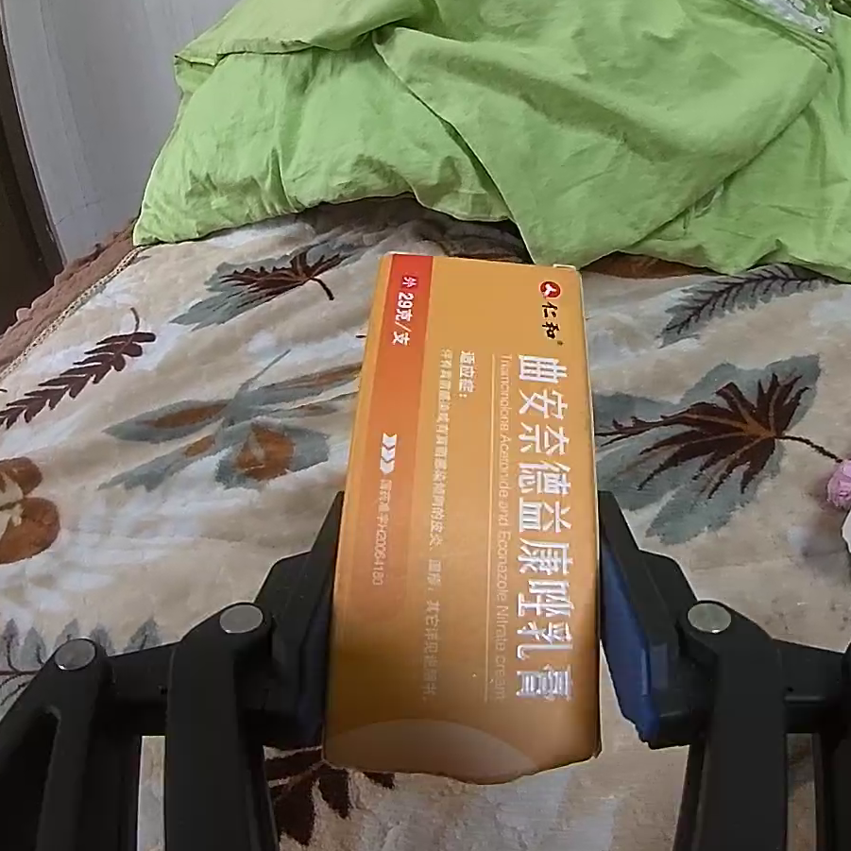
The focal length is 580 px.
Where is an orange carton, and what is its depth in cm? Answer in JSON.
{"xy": [465, 603], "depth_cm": 8.9}
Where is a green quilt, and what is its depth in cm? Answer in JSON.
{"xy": [648, 70], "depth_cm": 38.8}
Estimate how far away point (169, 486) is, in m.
0.27
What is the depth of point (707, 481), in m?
0.26
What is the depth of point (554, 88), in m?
0.38
